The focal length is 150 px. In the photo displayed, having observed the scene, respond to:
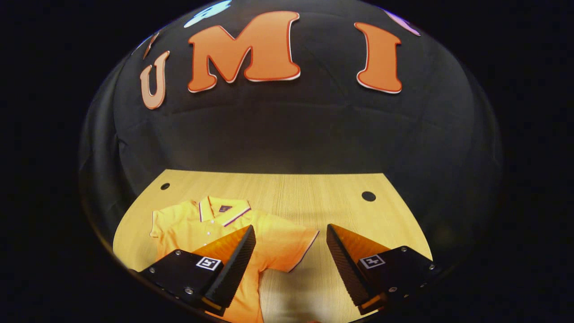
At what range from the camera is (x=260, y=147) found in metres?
0.489

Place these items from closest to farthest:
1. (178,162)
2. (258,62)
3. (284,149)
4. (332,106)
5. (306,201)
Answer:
(258,62) → (332,106) → (306,201) → (284,149) → (178,162)

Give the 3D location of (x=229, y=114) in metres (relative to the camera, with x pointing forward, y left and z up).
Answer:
(0.398, 0.183, 0.180)

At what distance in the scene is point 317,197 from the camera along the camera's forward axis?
43.4cm

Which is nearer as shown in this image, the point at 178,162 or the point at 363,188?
the point at 363,188

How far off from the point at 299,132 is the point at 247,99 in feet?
0.645

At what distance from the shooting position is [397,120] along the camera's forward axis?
0.356 meters

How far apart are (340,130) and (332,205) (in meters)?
0.262

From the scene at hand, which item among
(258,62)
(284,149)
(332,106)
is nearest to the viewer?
(258,62)

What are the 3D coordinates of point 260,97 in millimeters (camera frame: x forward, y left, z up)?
(358, 77, 216)

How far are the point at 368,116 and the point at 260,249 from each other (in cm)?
50.3

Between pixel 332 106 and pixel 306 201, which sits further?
pixel 306 201

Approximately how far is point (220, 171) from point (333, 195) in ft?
1.543

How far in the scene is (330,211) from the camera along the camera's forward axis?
1.227 ft

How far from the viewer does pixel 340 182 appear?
0.491 metres

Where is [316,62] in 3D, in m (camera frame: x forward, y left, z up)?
(0.274, -0.074, 0.300)

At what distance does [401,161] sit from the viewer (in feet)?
1.540

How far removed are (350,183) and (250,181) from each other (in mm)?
369

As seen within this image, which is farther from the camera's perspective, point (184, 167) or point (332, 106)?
point (184, 167)

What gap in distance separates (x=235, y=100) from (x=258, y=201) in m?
0.357

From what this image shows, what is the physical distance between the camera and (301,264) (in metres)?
0.236

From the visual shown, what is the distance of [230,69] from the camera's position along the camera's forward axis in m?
0.285

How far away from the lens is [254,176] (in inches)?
21.88
